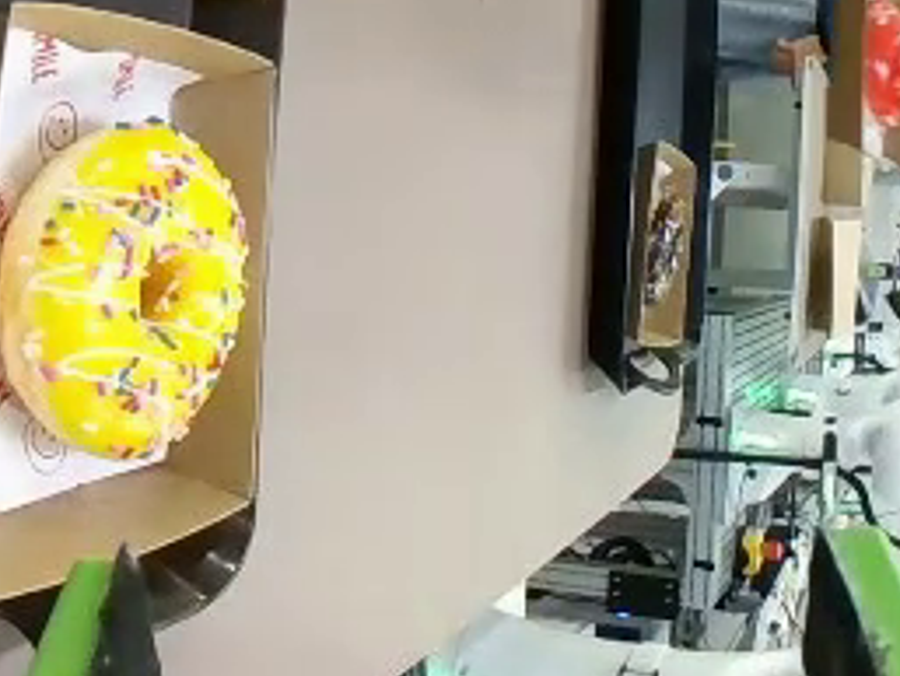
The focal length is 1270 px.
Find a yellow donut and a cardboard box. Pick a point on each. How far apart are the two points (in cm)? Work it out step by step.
Yellow donut: at (124, 239), depth ≈ 32.3 cm
Cardboard box: at (849, 57), depth ≈ 83.4 cm
Difference across the image ≈ 33.7 cm
Depth difference = 83.4 − 32.3 = 51.1 cm
Straight-line distance = √(difference across the image² + depth difference²) = √(33.7² + 51.1²) = 61.2 cm
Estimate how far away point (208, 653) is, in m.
0.43
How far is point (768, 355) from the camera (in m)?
2.91
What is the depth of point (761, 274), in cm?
311.5
